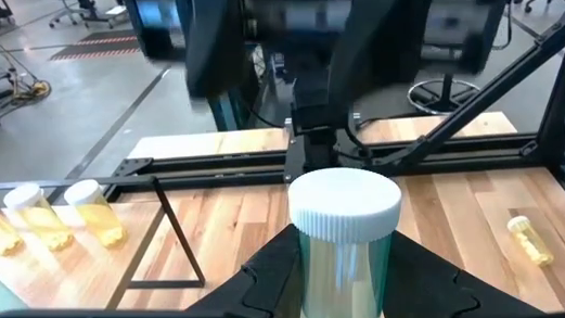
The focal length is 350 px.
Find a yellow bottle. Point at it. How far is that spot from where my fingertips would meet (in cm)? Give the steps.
Where the fingertips would meet: pixel (345, 242), depth ≈ 11.0 cm
Yellow bottle: pixel (24, 200), depth ≈ 29.2 cm
Forward = object depth - fingertip depth = 29.2 - 11.0 = 18.2 cm
Right of the fingertips ≈ -25.3 cm
Down from the fingertips ≈ -0.3 cm
Total distance = sqrt(forward^2 + right^2 + down^2) = sqrt(18.2^2 + (-25.3)^2 + (-0.3)^2) = 31.2 cm
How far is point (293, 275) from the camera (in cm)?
7.5
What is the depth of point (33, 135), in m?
2.65
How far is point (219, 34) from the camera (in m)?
0.13
